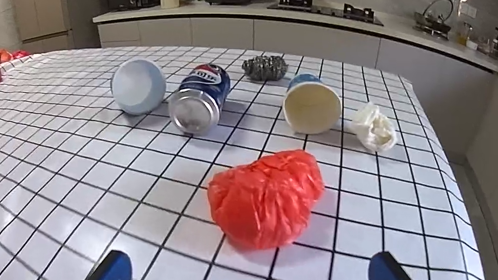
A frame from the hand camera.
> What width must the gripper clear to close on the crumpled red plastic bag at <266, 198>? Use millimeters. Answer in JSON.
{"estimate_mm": 100}
